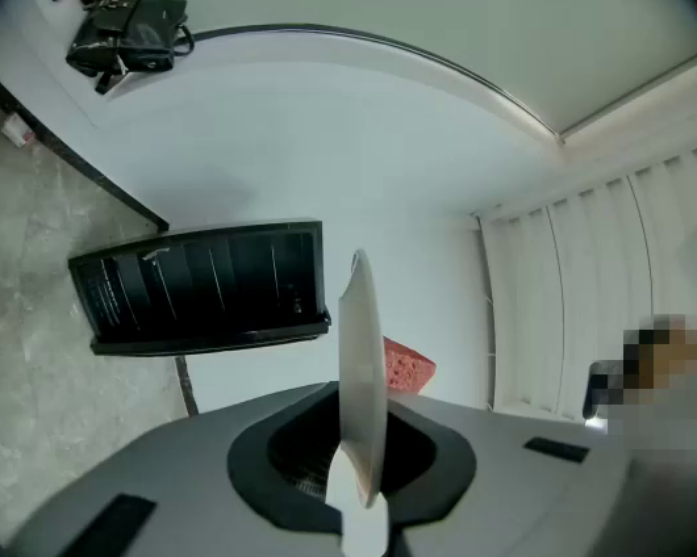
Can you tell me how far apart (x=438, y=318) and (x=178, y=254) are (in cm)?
184.0

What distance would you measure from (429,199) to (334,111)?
1.059 meters

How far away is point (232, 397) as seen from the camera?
1.140 metres

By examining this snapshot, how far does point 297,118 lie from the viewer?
589mm

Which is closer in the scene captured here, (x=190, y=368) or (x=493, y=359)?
(x=190, y=368)

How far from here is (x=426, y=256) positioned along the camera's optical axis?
164.8 centimetres

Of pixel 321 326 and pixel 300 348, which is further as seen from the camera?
pixel 300 348

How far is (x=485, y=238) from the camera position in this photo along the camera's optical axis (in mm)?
1744

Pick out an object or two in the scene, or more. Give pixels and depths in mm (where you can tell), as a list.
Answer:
- plate (359,365)
- fridge (203,287): 777 mm
- watermelon (407,367): 126 mm

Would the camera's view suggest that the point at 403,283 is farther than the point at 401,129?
Yes

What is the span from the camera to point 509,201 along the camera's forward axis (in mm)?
1458

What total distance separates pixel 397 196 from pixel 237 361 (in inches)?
63.10

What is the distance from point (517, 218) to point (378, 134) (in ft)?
5.747

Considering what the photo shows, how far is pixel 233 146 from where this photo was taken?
64.0 centimetres

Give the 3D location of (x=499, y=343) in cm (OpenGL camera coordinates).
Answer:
(150.0, -64.3, -165.1)

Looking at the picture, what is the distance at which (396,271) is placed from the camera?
5.135 feet

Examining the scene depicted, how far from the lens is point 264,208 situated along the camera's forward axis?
3.957 feet

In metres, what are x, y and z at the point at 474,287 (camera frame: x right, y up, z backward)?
(1.232, -0.081, -1.764)
